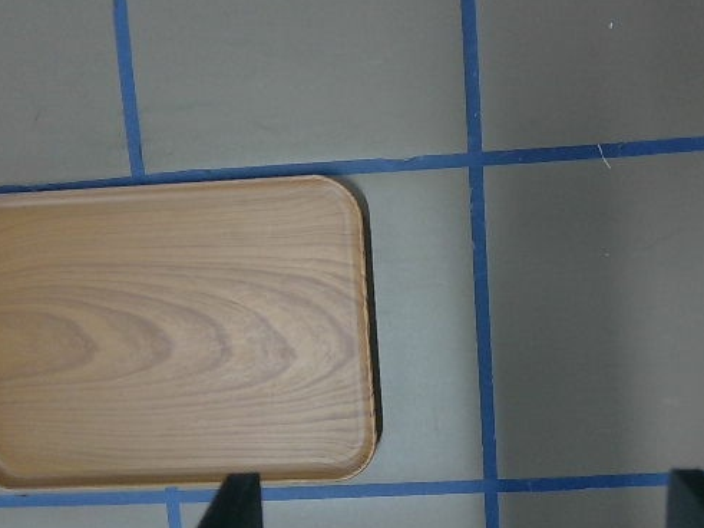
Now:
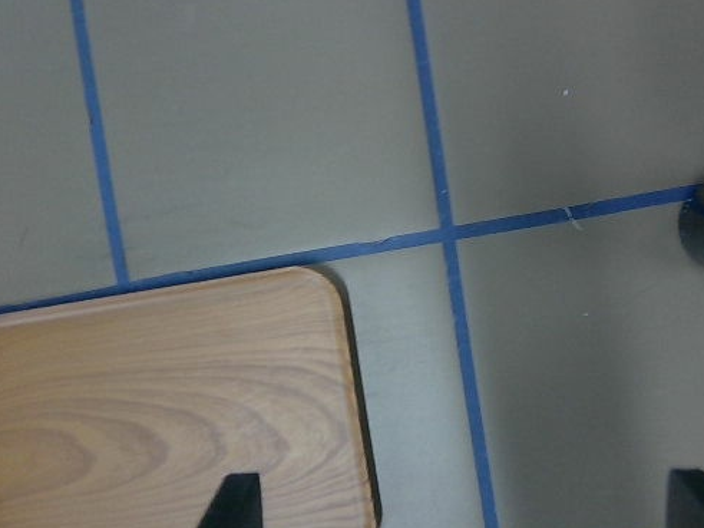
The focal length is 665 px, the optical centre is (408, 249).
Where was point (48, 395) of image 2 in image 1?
[54, 280]
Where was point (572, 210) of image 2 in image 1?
[605, 147]
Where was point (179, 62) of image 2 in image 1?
out of view
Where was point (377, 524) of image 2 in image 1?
[377, 439]
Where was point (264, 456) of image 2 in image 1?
[269, 362]
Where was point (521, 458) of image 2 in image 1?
[523, 389]
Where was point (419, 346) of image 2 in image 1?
[434, 269]
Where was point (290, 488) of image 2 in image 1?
[291, 396]
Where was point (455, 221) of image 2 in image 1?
[484, 147]
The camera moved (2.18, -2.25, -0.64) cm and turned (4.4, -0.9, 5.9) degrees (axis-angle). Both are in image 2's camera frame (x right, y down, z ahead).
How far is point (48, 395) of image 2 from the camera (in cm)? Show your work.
Match in image 1: (54, 280)
Lens distortion: small
With the camera's turn undone = (54, 280) rotated by (-4.4, 0.9, -5.9) degrees = (72, 367)
Shift in y = 367 − 395 = -28 px
Pixels from centre = 367 − 249 = 118 px
Depth = (focal length × move down − pixels from centre × move ahead) ÷ shift = (665 × (-2.25) − 118 × (-0.64)) ÷ (-28) = (-1496.25 − (-75.52)) ÷ (-28) = -1420.73 ÷ (-28) = 50.7 cm
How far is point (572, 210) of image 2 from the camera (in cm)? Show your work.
Match in image 1: (605, 147)
Lens distortion: small
With the camera's turn undone = (605, 147) rotated by (-4.4, 0.9, -5.9) degrees = (606, 178)
Shift in x = 606 − 572 = 34 px
Pixels from centre = 606 − 408 = 198 px
Depth = (focal length × move right − pixels from centre × move ahead) ÷ shift = (665 × 2.18 − 198 × (-0.64)) ÷ 34 = (1449.7 − (-126.72)) ÷ 34 = 1576.42 ÷ 34 = 46.4 cm
